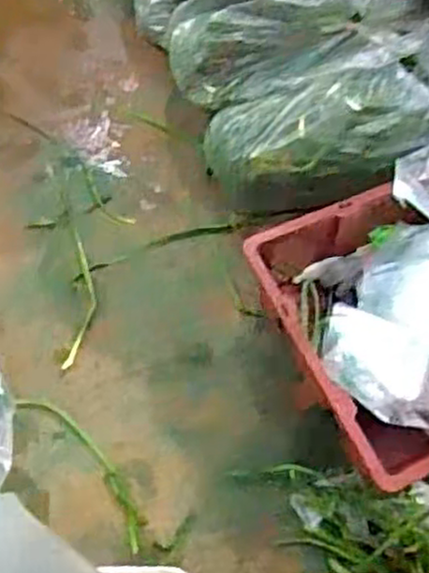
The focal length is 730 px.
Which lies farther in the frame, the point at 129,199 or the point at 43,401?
the point at 129,199

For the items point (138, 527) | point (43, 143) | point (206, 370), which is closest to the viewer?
point (138, 527)

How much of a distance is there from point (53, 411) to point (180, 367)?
0.182 metres

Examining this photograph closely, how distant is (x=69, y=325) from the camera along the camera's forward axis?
3.351 ft

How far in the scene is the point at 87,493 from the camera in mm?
925

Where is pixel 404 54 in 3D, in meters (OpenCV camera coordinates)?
(0.267, -0.326, 1.030)

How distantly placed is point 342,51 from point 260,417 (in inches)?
21.03

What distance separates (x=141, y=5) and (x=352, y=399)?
75.9 centimetres

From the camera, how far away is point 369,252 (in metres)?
1.058

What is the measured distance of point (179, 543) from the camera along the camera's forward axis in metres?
0.909

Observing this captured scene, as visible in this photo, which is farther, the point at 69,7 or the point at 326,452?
the point at 69,7

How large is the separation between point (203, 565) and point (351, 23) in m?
0.761

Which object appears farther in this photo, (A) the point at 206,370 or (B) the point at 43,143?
(B) the point at 43,143

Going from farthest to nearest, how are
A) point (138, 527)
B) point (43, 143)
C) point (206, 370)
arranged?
1. point (43, 143)
2. point (206, 370)
3. point (138, 527)

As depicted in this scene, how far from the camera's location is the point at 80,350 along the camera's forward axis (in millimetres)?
1013

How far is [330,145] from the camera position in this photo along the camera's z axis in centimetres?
103.4

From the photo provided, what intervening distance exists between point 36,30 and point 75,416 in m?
0.680

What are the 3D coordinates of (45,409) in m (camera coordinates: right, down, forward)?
(-0.224, 0.162, 0.970)

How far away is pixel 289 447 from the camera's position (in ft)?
3.199

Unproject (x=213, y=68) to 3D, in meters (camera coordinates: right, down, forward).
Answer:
(-0.002, -0.317, 1.056)

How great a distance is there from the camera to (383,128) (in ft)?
3.315

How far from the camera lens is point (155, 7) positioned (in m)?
1.217

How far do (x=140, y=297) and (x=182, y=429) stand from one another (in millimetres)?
197
